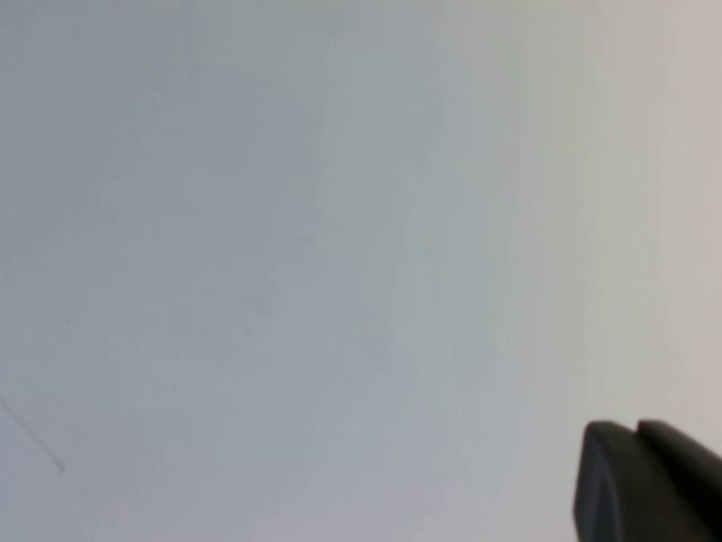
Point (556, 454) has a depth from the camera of 432 millimetres.
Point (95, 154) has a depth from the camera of 388 millimetres.
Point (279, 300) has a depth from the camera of 406 millimetres.
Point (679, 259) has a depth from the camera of 422 millimetres.
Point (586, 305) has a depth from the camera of 422 millimetres.
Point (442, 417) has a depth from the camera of 423 millimetres.
